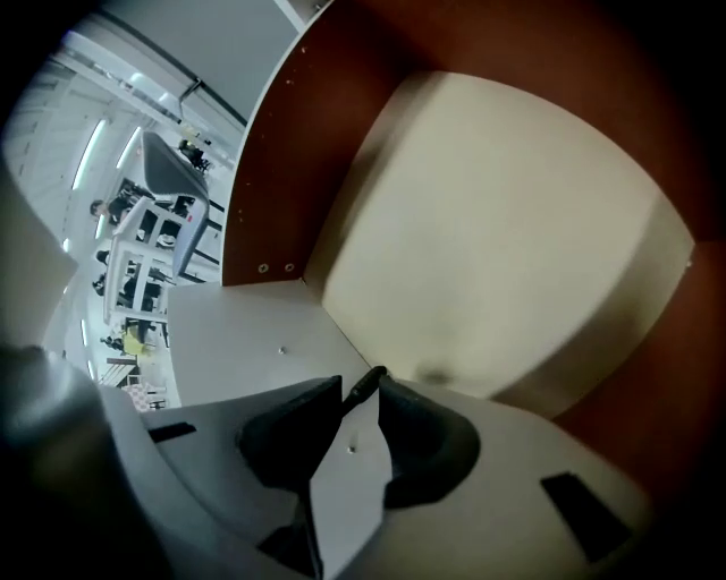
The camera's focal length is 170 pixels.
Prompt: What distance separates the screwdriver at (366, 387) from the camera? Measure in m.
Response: 0.126 m.

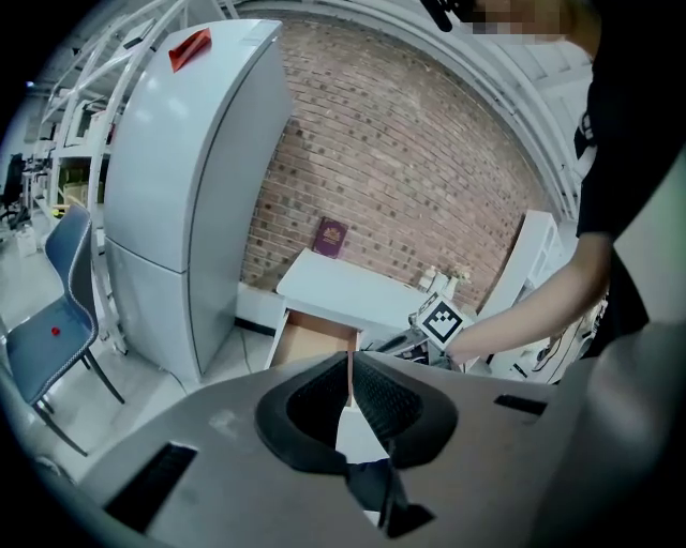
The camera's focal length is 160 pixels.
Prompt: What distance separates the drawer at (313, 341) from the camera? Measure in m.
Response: 0.618 m.

